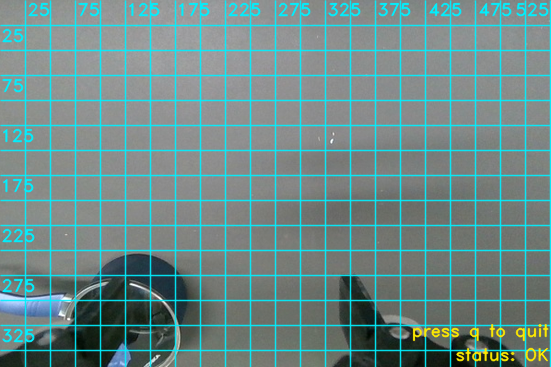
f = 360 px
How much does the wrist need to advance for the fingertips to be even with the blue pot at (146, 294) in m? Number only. 0.350
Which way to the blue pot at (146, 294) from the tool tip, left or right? left
